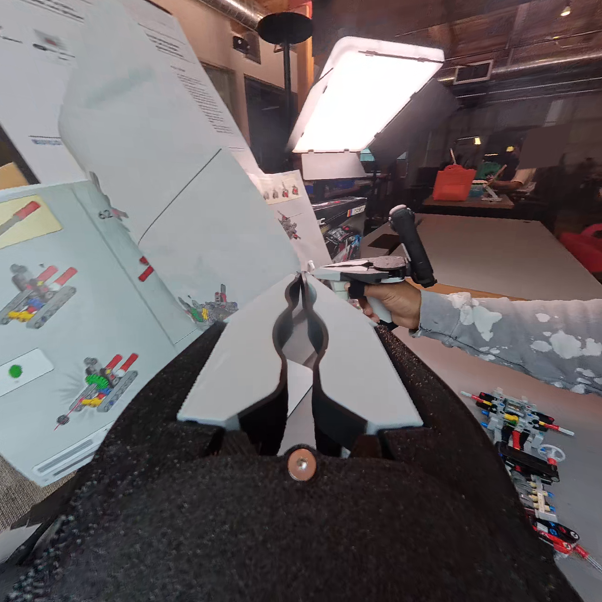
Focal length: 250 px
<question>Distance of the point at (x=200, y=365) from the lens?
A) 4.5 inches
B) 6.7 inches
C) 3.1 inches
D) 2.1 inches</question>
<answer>C</answer>
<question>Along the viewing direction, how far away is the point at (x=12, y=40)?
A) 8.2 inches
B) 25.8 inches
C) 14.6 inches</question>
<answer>A</answer>
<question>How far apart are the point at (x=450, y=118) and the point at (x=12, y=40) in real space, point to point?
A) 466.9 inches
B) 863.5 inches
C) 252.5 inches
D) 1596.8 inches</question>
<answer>C</answer>
